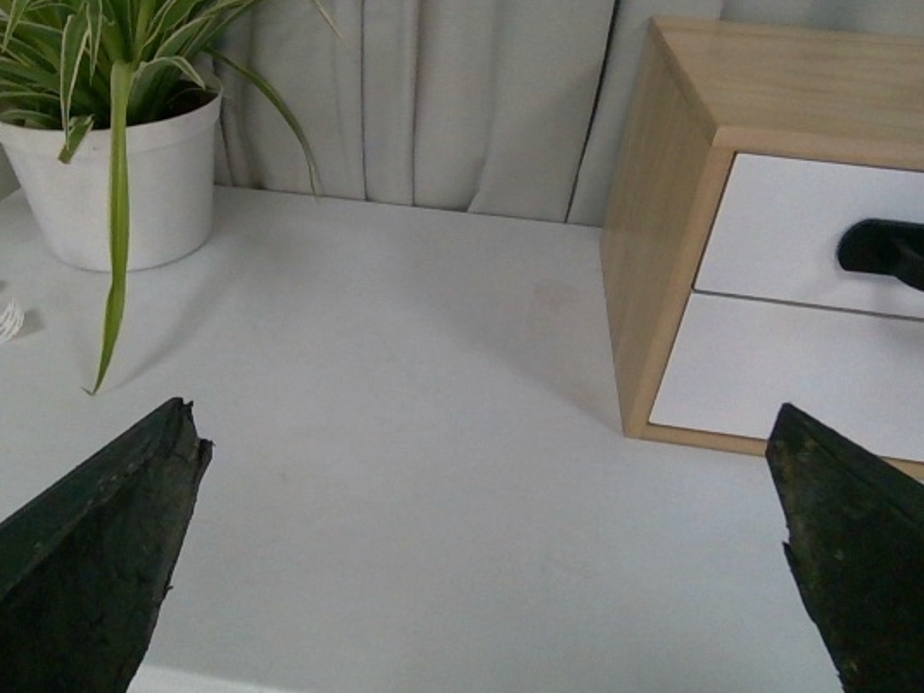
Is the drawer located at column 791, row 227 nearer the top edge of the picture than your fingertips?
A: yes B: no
A
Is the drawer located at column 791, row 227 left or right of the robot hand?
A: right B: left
A
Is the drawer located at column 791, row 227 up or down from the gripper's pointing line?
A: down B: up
A
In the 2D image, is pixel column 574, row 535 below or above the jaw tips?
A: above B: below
B
